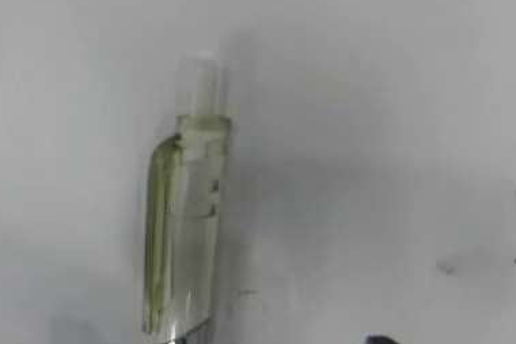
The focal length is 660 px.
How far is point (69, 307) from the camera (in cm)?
15.1
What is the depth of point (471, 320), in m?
0.146
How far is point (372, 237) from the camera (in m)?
0.142
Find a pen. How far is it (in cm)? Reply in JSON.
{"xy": [189, 163], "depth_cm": 13.0}
